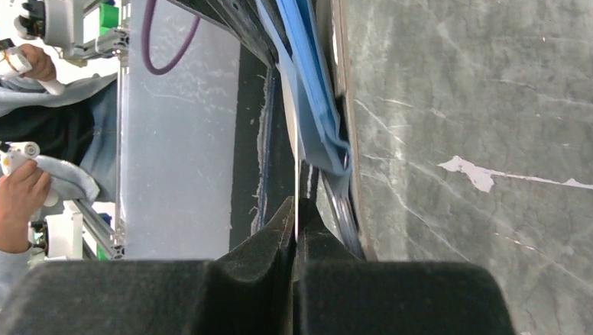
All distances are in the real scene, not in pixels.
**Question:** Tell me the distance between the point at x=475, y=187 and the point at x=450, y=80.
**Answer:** 6.6 centimetres.

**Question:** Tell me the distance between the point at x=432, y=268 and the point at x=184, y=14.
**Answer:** 50.4 centimetres.

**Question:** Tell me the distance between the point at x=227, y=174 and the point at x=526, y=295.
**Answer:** 29.7 centimetres.

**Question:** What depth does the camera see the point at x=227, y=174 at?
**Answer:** 38.0 centimetres.

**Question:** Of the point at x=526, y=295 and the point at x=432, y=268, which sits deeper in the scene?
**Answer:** The point at x=526, y=295.

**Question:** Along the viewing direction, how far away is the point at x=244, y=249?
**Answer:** 8.7 centimetres.

